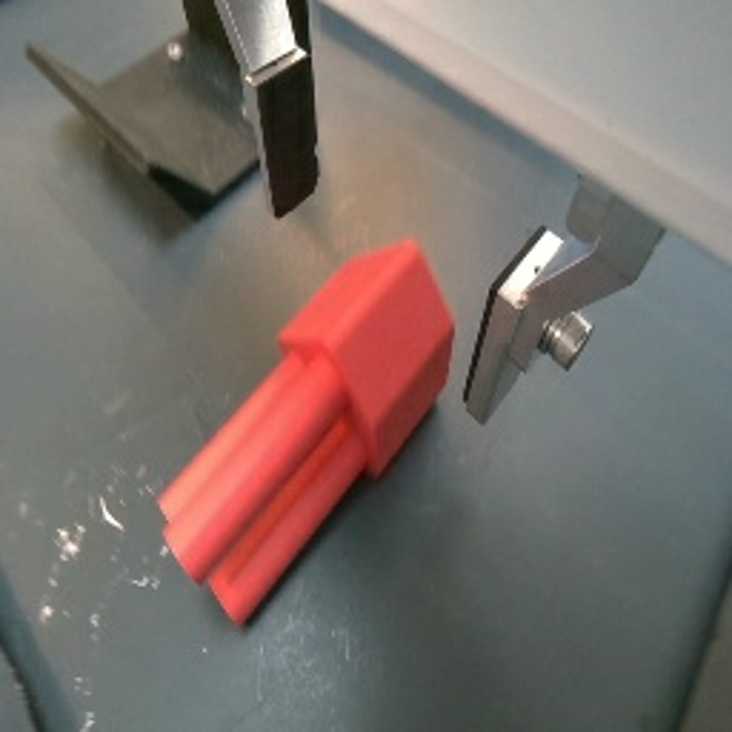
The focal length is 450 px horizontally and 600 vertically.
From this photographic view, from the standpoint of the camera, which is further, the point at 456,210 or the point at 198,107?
the point at 198,107

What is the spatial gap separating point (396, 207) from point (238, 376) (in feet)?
0.349

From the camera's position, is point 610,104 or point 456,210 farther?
point 456,210

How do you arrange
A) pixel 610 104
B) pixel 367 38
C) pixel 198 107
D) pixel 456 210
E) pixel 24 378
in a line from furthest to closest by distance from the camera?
1. pixel 367 38
2. pixel 198 107
3. pixel 456 210
4. pixel 24 378
5. pixel 610 104

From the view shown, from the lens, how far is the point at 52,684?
0.471 feet

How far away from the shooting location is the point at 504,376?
0.125 meters

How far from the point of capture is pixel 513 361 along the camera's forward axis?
0.121 m

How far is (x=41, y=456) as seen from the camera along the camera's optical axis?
178 millimetres

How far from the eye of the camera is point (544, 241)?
0.111m

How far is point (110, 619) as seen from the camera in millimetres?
152

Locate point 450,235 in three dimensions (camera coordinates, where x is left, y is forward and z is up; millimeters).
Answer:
(-47, 225, 49)

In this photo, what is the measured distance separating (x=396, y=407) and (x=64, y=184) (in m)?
0.224

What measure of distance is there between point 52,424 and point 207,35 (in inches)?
8.43

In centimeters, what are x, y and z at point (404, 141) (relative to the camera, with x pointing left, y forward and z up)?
(-2.7, 25.9, 9.8)

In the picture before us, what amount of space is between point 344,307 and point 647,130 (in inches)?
3.60

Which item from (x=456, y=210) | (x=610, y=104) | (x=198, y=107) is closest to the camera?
(x=610, y=104)

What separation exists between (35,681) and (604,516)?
200 mm

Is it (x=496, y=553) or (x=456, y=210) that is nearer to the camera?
(x=496, y=553)

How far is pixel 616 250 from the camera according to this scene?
0.290ft

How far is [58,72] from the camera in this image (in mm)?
230

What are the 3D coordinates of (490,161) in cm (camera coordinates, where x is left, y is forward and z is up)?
(-7.5, 25.0, 8.6)

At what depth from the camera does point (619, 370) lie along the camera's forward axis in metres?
0.189

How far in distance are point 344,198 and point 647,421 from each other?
0.531 ft
